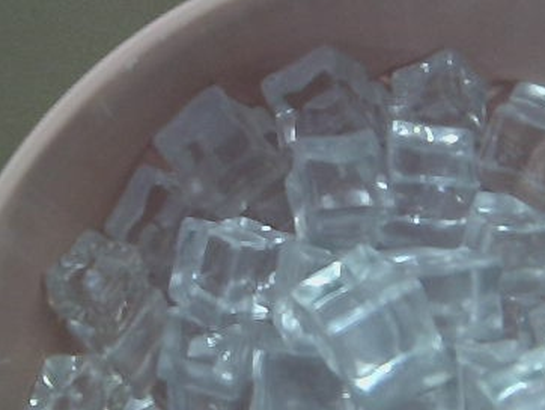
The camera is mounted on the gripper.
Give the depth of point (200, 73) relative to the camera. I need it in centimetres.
15.6 centimetres.
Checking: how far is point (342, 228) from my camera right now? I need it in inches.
6.8 inches.
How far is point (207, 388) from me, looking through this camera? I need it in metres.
0.178 metres.
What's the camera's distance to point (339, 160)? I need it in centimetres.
17.0 centimetres.
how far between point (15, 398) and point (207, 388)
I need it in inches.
1.8 inches.
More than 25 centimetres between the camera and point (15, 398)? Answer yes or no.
No.
